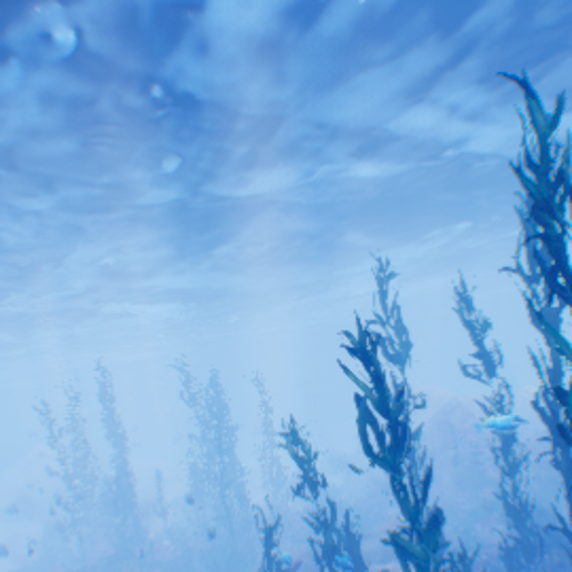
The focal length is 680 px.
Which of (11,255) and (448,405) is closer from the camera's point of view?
(11,255)

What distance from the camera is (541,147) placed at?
6.69 metres

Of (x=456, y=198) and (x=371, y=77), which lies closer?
(x=371, y=77)

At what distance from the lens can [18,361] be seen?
180ft

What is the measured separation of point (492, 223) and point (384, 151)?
1583 cm

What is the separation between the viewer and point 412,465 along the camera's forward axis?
12.6 metres

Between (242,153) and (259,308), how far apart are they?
31957mm

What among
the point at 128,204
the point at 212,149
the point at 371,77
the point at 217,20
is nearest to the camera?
the point at 217,20

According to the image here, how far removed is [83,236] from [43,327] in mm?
19166

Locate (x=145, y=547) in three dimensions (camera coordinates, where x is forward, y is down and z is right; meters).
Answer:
(25.52, 10.15, -5.36)

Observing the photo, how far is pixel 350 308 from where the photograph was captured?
61.8 m

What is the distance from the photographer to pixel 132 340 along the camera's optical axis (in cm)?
5498

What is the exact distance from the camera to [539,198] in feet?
21.4

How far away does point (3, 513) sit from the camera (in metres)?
44.9

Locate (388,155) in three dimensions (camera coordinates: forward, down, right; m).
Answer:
(20.84, -3.82, 3.18)

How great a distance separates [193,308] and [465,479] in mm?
23575

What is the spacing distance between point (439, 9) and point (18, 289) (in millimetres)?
22473

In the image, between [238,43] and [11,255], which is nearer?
[238,43]

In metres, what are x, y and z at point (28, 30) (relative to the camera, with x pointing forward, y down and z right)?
(11.59, -3.98, -4.04)

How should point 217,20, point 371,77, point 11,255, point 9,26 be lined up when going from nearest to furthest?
point 9,26, point 217,20, point 371,77, point 11,255

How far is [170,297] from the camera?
127ft

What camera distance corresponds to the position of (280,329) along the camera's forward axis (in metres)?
69.4

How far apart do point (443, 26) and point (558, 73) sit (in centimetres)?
482
